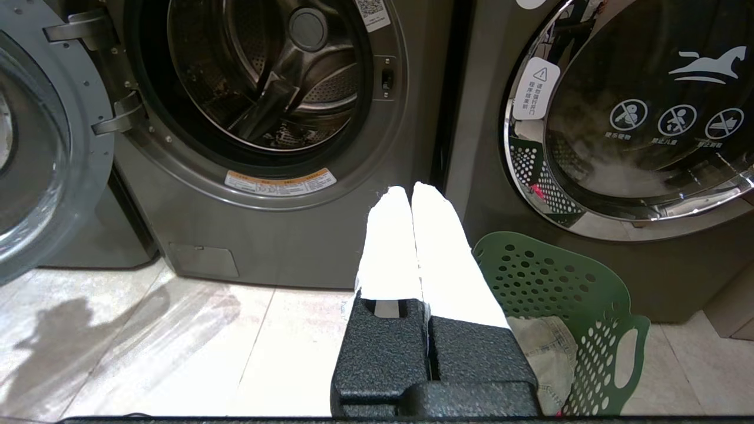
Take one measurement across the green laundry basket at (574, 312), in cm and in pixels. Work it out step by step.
True span ≈ 32.0 cm
Edges: (530, 237), (626, 401)
Span in pixels = √((626 − 530)² + (401 − 237)²) = 190 px
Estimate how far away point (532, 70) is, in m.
0.599
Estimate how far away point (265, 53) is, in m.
1.159
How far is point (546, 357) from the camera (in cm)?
75.0
